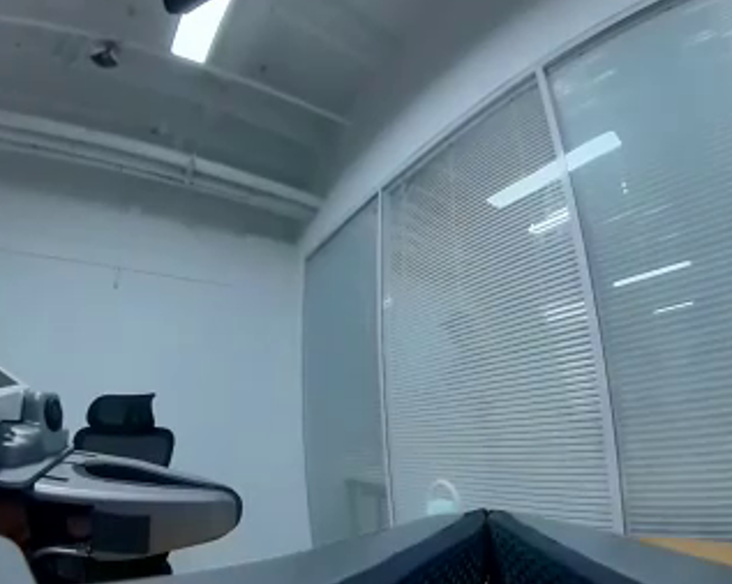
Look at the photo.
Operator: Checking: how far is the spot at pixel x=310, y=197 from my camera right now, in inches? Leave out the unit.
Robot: 113.1
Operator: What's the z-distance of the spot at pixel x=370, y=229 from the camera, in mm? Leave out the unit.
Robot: 2101
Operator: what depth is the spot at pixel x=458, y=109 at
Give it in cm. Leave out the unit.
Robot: 161.0
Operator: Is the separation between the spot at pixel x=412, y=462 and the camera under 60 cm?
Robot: no
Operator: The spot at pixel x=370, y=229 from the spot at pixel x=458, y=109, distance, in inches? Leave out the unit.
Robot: 32.4
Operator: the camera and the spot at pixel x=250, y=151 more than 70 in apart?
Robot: yes
